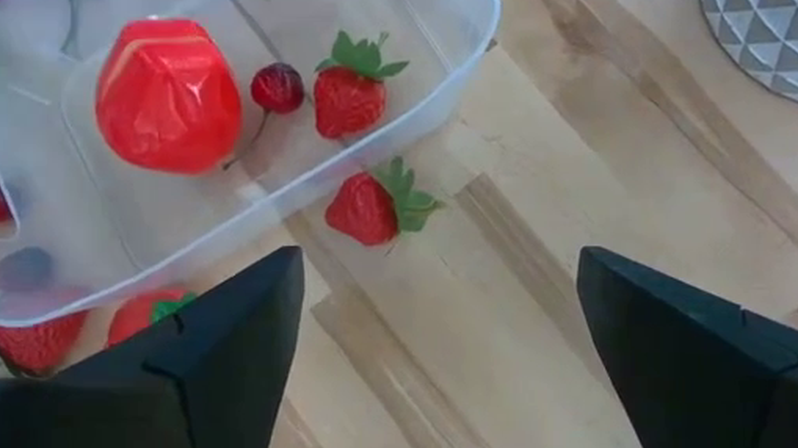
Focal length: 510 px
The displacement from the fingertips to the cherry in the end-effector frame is 6.8 cm to the left, 1.5 cm up and 13.1 cm forward.
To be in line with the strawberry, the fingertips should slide 3.4 cm to the left.
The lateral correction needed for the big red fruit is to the left.
